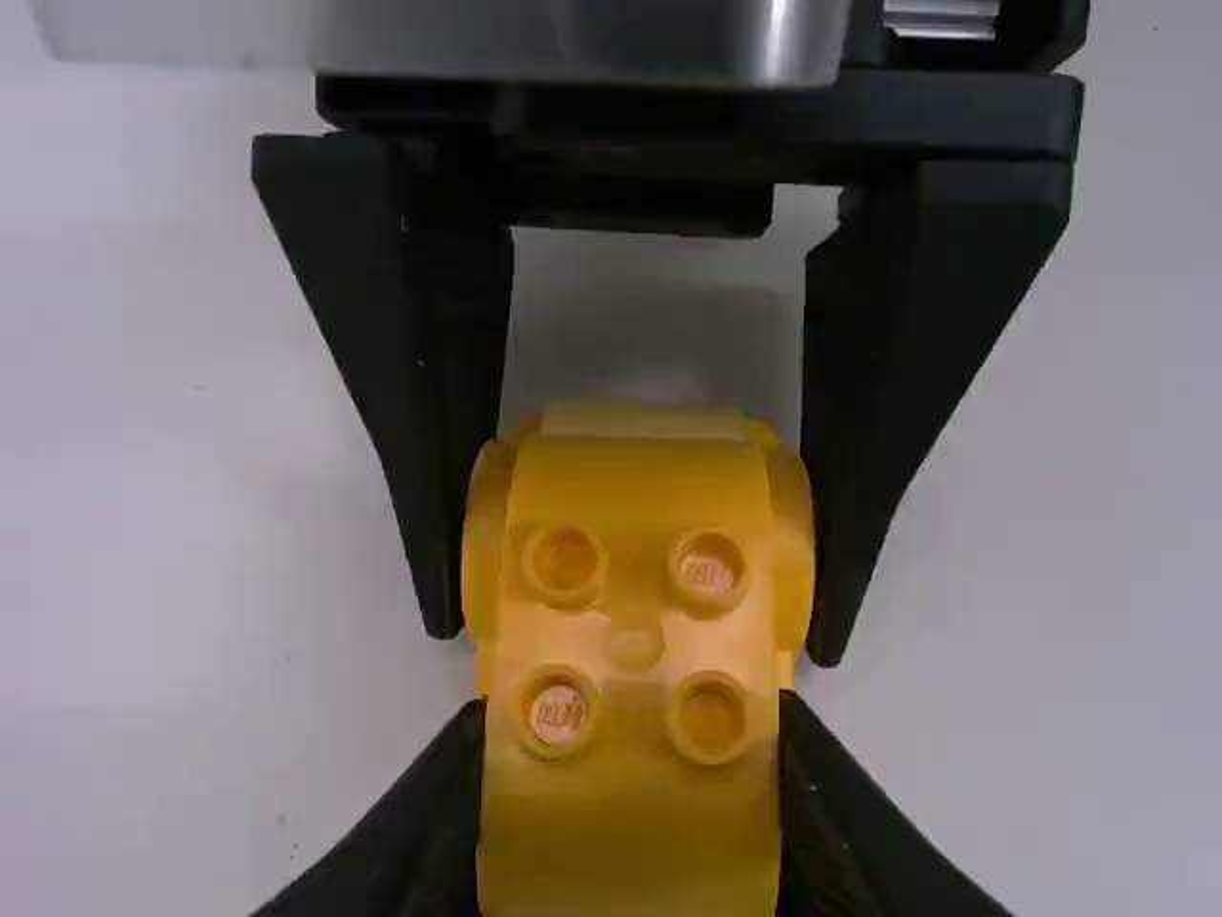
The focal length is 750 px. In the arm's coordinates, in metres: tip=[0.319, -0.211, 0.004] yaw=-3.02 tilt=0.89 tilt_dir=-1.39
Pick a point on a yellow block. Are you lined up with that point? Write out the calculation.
Yellow block: pixel (638, 545)
Where the gripper would land if lowered straight down: (631, 736)
Offset right in the picture ~ 0.002 m
Offset up in the picture ~ 0.020 m
Picture right, in the arm's axes = (cos(yaw), sin(yaw)) = (cos(-3.02), sin(-3.02)) = (-0.993, -0.121)
Picture up, in the arm's axes = (-sin(yaw), cos(yaw)) = (0.121, -0.993)
Move = offset right * picture right + offset up * picture up = 0.002 * (-0.993, -0.121) + 0.020 * (0.121, -0.993) = (0.000, -0.020) m
Target = tip + move = (0.319, -0.211) + (0.000, -0.020) = (0.319, -0.231) m
Length of the move = sqrt(0.000**2 + (-0.020)**2) = 0.02000 m
Lined up (within 0.02 m)? 0.02000 >= 0.02, so no
